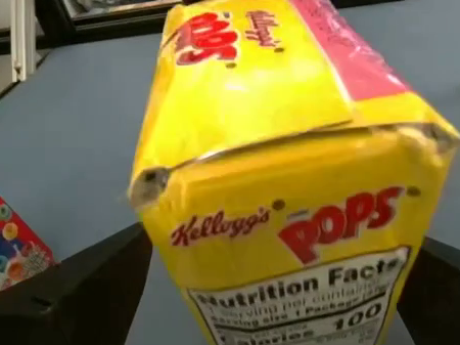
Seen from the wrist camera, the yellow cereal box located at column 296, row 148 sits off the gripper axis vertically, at 1.7 inches up.
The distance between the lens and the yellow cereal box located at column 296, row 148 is 1.7 inches.
